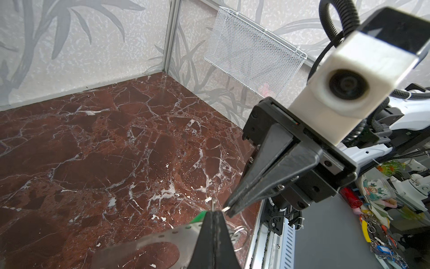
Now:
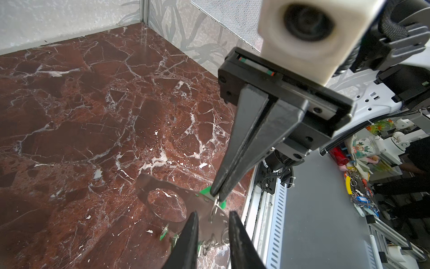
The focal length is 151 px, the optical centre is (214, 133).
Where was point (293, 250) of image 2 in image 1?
out of view
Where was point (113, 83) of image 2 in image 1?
[135, 121]
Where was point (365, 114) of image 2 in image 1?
[365, 156]
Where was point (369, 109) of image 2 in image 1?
[367, 152]
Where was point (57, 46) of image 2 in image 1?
[95, 91]
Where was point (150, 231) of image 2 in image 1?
[154, 265]
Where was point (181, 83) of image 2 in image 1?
[192, 121]
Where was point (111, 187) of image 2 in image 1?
[122, 216]
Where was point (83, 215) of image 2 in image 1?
[94, 242]
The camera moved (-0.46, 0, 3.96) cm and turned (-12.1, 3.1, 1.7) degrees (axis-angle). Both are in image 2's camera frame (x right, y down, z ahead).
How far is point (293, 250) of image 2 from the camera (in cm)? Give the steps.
In image 1: out of view, so can't triangulate
Estimated depth ~ 40.7 cm
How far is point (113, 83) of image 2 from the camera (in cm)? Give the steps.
In image 1: (135, 121)
Lens distortion: small
Without the rotation = (135, 121) rotated by (12.1, -3.1, -1.7) degrees = (120, 90)
Parallax in x = 120 - 113 = 7 px, too small to triangulate
Estimated depth ~ 45.3 cm
